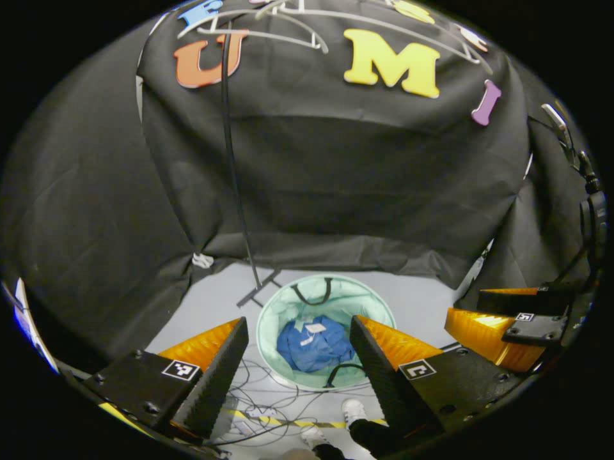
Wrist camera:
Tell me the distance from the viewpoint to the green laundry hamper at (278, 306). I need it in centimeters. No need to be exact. It's roughly 55 centimeters from the lens.
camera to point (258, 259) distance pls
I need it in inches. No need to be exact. Its depth is about 40 inches.
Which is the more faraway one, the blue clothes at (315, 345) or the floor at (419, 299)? The farther one is the floor.
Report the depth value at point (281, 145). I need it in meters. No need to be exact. Roughly 0.63 meters from the viewpoint.
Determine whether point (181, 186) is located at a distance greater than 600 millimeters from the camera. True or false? True.
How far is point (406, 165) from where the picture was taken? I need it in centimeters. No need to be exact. Estimated at 63 centimeters.
